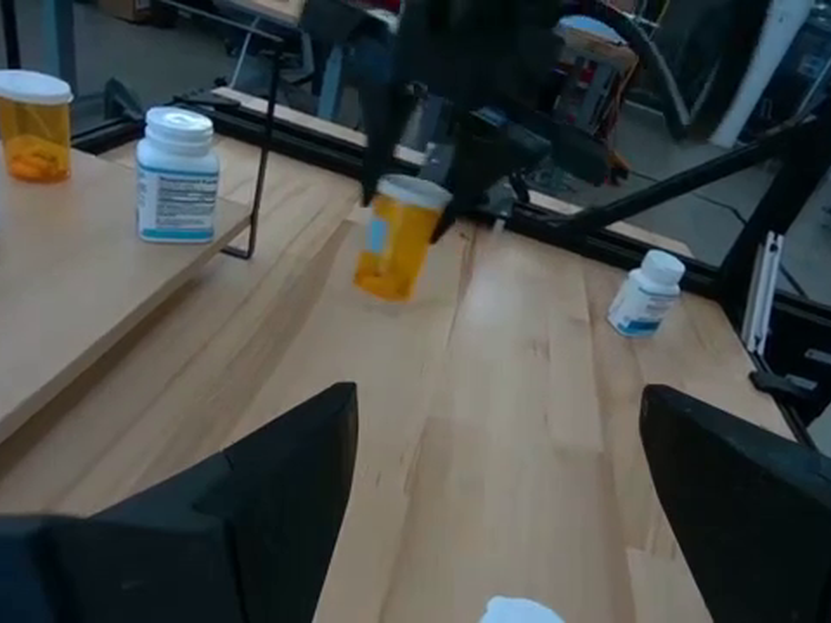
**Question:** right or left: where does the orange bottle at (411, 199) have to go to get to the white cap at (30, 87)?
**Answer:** left

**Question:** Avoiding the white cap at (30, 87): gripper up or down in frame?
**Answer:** down

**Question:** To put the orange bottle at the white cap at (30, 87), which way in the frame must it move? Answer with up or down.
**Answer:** up

